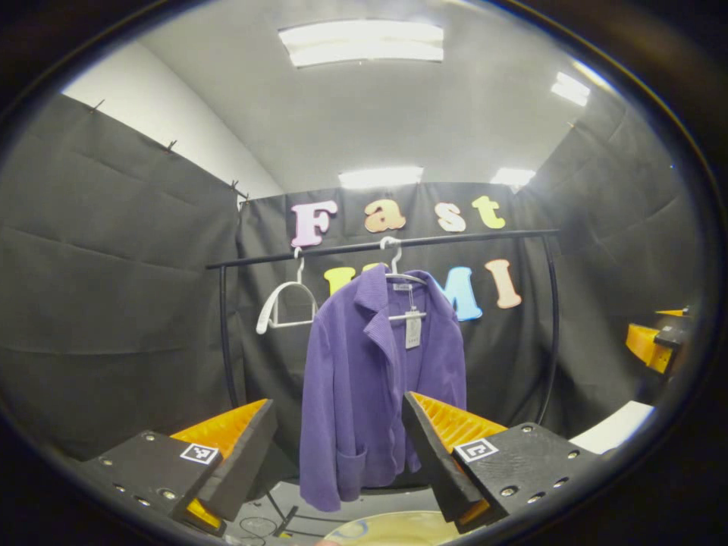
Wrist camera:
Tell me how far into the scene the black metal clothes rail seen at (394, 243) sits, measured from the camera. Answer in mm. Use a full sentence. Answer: Looking through the camera, the black metal clothes rail seen at (394, 243) is about 557 millimetres away.
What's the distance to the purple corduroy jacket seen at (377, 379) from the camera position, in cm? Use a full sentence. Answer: The range from the camera to the purple corduroy jacket seen at (377, 379) is 45.5 centimetres.
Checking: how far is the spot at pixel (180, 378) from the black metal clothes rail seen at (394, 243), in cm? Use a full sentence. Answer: Measured point to point, the spot at pixel (180, 378) and the black metal clothes rail seen at (394, 243) are 104.5 centimetres apart.
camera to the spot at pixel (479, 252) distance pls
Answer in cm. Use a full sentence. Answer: The spot at pixel (479, 252) lies at roughly 119.9 centimetres from the camera.
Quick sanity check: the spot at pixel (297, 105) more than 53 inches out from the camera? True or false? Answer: true
